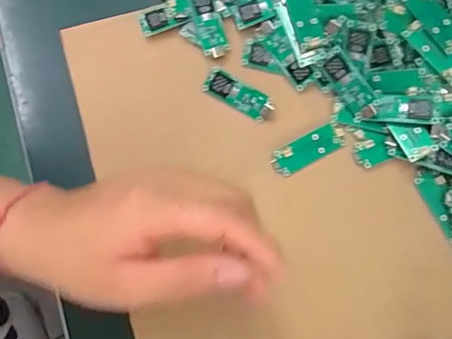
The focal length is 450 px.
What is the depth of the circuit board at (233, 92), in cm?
31.3
